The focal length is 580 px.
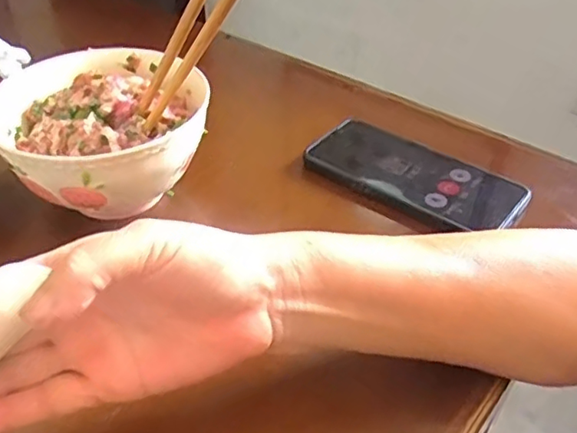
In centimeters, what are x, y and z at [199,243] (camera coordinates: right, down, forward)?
(-3.9, 1.2, 25.0)

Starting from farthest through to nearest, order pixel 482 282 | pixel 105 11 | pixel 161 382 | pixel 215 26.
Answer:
pixel 105 11 > pixel 215 26 > pixel 482 282 > pixel 161 382

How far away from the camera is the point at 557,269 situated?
309mm

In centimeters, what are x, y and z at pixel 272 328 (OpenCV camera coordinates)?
(-0.7, 5.3, 27.2)

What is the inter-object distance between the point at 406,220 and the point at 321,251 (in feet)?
0.523

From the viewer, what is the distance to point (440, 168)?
453 mm

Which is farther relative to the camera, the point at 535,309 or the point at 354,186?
the point at 354,186

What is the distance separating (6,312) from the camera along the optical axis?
0.236 meters

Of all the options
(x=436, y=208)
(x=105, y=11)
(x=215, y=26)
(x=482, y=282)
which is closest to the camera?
(x=482, y=282)

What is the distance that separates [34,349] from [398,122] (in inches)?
13.88

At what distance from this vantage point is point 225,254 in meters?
0.255

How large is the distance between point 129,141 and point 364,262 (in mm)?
193

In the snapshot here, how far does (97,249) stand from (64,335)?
2.39 inches

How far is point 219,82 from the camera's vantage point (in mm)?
646

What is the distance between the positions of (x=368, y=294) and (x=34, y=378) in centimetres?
15.8

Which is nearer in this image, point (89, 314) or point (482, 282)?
point (89, 314)

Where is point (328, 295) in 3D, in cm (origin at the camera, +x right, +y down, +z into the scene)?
(1.9, 3.8, 28.0)

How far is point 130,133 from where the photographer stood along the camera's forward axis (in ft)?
1.283

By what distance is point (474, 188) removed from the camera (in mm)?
437

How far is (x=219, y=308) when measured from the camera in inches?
10.16

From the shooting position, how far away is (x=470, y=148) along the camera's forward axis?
0.473m

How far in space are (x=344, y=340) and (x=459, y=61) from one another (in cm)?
105.3

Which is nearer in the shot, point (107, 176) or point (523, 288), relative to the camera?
point (523, 288)
